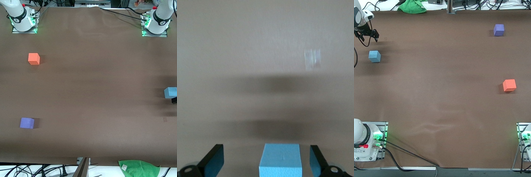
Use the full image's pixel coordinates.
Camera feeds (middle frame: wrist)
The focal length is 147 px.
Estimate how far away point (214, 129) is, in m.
0.26
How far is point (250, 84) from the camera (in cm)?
23.7
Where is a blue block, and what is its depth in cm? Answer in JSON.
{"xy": [280, 161], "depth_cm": 18.9}
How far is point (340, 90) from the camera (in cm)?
22.8
